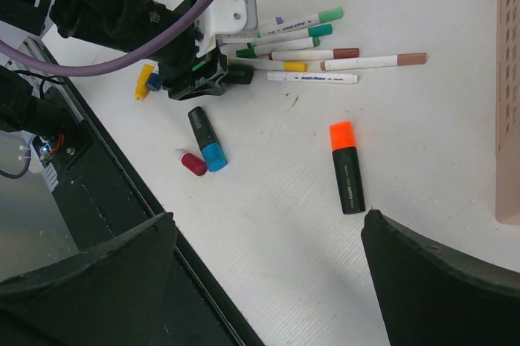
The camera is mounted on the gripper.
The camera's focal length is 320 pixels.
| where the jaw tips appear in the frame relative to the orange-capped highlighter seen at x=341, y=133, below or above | below |
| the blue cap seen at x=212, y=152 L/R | left |
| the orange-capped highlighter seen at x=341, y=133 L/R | right |
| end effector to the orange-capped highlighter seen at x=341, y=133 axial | 194 millimetres |
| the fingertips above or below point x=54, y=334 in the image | above |
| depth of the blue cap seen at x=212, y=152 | 429 millimetres |
